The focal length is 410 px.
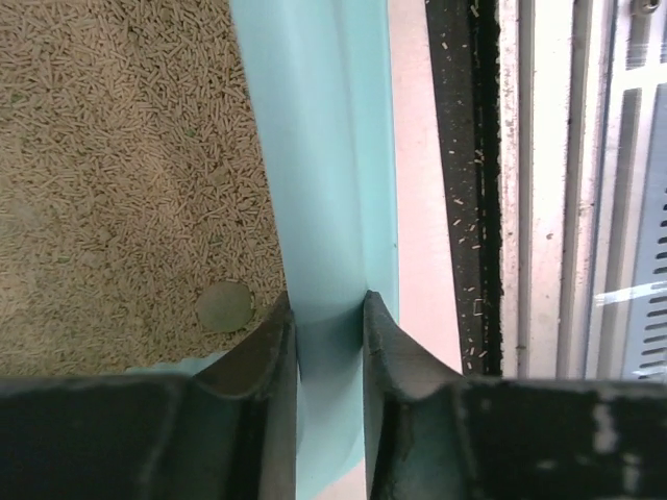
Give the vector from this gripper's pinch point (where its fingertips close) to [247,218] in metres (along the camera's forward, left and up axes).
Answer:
(0.079, 0.048, 0.037)

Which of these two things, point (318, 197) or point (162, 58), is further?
point (162, 58)

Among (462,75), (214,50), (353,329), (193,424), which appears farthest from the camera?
(462,75)

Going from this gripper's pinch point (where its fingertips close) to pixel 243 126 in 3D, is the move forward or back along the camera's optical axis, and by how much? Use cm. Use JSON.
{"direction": "forward", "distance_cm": 5.9}

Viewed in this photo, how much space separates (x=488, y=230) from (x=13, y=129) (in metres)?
0.263

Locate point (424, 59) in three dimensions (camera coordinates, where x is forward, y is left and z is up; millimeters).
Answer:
(208, -45, 98)

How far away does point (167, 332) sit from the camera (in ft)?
0.822

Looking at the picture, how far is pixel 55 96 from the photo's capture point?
7.68 inches

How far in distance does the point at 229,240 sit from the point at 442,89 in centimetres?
14.4

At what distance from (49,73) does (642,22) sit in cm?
29.8

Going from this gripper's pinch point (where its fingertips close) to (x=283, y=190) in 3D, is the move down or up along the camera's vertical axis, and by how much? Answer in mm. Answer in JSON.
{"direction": "up", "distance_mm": 35}

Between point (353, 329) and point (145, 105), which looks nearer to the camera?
point (353, 329)

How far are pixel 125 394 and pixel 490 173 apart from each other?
23.6 centimetres

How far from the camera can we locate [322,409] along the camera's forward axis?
0.141m

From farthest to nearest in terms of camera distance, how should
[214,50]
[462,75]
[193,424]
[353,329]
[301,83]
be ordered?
[462,75], [214,50], [353,329], [301,83], [193,424]

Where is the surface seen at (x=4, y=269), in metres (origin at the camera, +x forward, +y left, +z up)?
(0.224, 0.185, -0.010)

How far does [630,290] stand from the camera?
0.269 meters

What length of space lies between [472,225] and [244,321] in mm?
151

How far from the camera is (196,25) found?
18.9 centimetres

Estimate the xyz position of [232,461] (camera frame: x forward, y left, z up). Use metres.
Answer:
(0.057, 0.015, -0.030)

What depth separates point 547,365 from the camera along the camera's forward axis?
28.9cm

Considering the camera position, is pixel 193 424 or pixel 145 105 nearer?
pixel 193 424

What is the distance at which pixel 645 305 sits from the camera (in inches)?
10.83

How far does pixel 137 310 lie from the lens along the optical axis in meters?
0.242

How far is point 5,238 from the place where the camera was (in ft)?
0.716

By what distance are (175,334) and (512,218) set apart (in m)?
0.219

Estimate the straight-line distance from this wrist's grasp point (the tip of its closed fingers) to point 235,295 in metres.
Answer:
0.112
